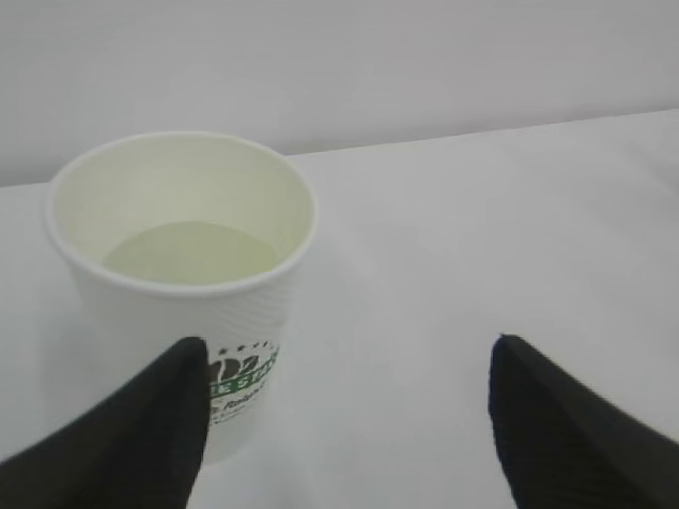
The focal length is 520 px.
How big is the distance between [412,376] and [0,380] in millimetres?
190

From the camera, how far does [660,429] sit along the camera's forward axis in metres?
0.267

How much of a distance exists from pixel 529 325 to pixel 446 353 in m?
0.061

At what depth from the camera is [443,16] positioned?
1.406 ft

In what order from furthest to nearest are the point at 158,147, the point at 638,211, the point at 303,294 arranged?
the point at 638,211, the point at 303,294, the point at 158,147

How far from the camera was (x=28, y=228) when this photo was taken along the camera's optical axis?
31.6 cm

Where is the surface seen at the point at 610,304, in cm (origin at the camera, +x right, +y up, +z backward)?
(17.2, -3.1, -33.7)

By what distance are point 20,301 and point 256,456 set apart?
0.149 meters

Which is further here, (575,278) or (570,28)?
(570,28)

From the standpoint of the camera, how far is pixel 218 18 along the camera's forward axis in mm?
349

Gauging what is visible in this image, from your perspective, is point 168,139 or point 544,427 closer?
point 544,427

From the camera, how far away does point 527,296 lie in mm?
332

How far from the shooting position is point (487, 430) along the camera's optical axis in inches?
9.97

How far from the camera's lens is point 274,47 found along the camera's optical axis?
38.1 cm

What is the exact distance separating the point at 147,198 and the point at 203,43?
19.9cm

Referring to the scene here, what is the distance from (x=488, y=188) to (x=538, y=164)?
0.267 feet

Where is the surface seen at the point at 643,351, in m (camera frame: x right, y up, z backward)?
(0.175, -0.056, -0.309)

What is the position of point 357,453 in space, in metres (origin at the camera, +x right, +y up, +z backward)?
(0.008, -0.087, -0.234)

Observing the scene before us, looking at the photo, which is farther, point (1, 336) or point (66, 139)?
point (66, 139)

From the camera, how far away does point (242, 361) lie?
17.6cm

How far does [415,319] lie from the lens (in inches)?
11.95

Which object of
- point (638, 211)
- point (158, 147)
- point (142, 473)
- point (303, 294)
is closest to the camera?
point (142, 473)

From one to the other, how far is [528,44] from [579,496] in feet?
1.628
